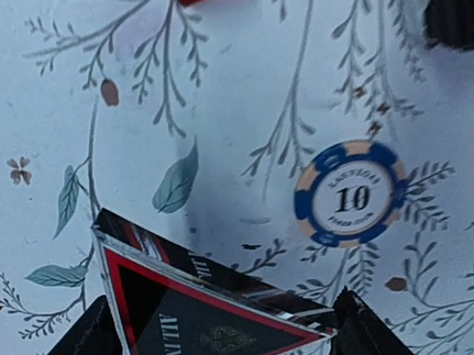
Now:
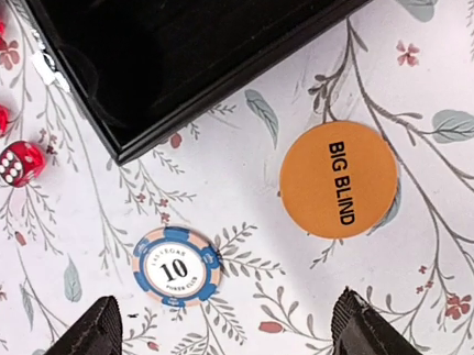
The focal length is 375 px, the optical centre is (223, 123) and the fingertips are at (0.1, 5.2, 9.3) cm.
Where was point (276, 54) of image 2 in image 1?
out of view
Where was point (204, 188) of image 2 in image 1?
[433, 108]
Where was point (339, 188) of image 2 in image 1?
out of view
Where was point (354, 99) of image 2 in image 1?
out of view
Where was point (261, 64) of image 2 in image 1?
out of view
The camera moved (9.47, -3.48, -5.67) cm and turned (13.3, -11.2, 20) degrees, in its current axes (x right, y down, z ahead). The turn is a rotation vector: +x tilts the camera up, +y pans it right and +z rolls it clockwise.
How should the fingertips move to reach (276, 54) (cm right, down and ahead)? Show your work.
Match in image 1: out of view, so can't triangulate
Estimated depth ~ 11.1 cm
Right of the camera = (x - centre x) * depth / focal length = (276 - 223) * 11.1 / 375 = 1.6 cm
Down from the camera = (y - centre y) * depth / focal length = (54 - 123) * 11.1 / 375 = -2.0 cm
From the fingertips = (right, down, depth) - fingertips = (1.6, -2.0, 11.1) - (0.1, 5.2, 9.3) = (1.5, -7.2, 1.8) cm
Between the fingers? no
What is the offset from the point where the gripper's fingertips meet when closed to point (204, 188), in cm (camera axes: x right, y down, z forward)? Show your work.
Match in image 1: (433, 108)
Lens distortion: noticeable, but triangulation still works here
With the camera's turn undone = (433, 108) rotated by (-13.3, 11.2, -20) degrees = (534, 103)
Parallax in x = 534 - 204 = 330 px
Pixels from centre = 534 - 223 = 311 px
Depth = (focal length * move right - pixels from centre * move ahead) / parallax = (375 * 9.47 - 311 * (-5.67)) / 330 = (3551.25 - (-1763.37)) / 330 = 5314.62 / 330 = 16.1 cm
Right of the camera = (x - centre x) * depth / focal length = (204 - 223) * 16.1 / 375 = -0.8 cm
Down from the camera = (y - centre y) * depth / focal length = (188 - 123) * 16.1 / 375 = 2.8 cm
From the fingertips = (right, down, depth) - fingertips = (-0.8, 2.8, 16.1) - (0.1, 5.2, 9.3) = (-0.9, -2.4, 6.8) cm
Between the fingers? no
